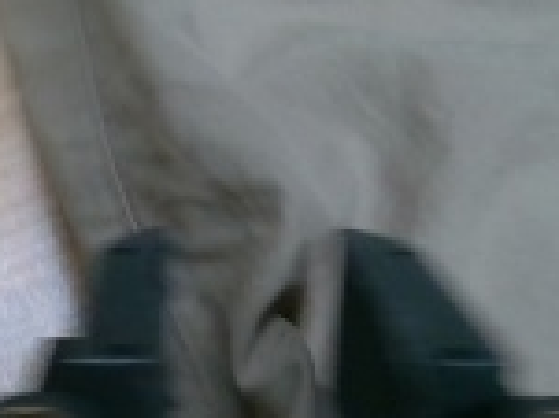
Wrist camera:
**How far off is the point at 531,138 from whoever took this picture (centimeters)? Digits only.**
15.6

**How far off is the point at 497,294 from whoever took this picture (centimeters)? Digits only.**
13.0

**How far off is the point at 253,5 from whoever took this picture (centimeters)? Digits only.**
15.7

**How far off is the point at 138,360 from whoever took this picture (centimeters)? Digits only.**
7.7

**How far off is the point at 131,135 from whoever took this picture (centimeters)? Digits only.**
12.2

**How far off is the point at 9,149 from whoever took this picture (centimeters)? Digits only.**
13.1

